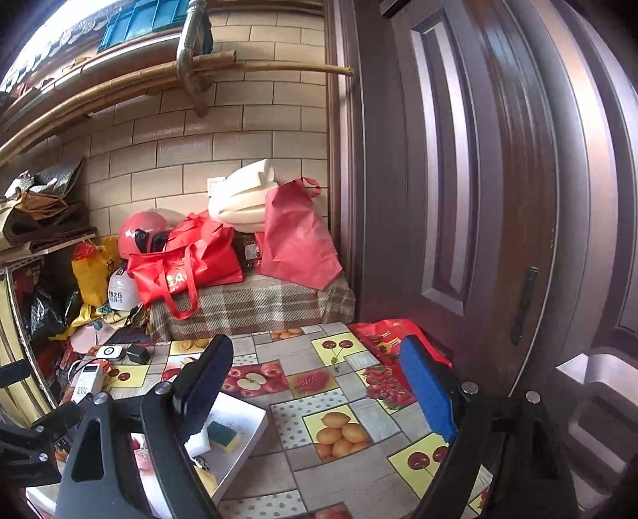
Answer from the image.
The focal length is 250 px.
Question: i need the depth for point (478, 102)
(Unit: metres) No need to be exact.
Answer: 0.43 metres

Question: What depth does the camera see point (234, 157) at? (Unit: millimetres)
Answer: 972 millimetres

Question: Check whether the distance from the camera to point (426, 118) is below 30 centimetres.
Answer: No

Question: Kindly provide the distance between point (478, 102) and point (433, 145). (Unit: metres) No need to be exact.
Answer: 0.24 metres

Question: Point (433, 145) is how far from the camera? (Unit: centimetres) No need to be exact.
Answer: 65 centimetres

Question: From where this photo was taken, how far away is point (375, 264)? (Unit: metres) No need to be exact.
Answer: 0.86 metres

